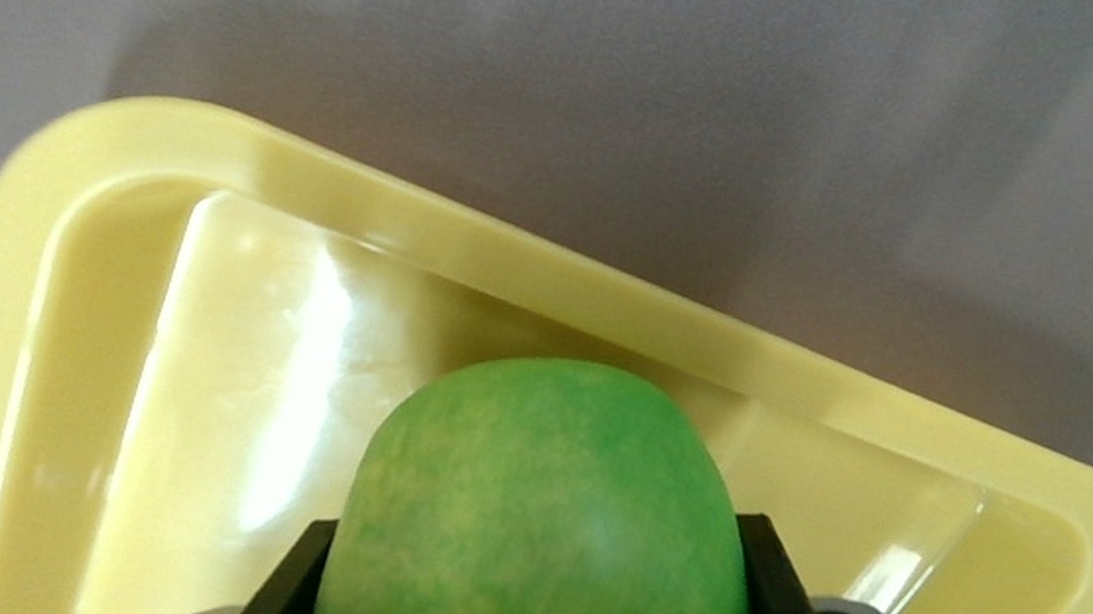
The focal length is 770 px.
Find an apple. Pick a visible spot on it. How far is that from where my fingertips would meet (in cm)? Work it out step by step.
Where the fingertips would meet: at (541, 540), depth ≈ 16.4 cm
Apple: at (536, 565), depth ≈ 11.4 cm
Forward = object depth - fingertip depth = 11.4 - 16.4 = -5.0 cm
Right of the fingertips ≈ 0.3 cm
Down from the fingertips ≈ -1.4 cm
Distance = √(forward² + right² + down²) = √((-5.0)² + 0.3² + (-1.4)²) = 5.2 cm
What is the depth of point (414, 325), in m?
0.17
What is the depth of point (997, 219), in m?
0.18
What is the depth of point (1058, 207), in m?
0.18
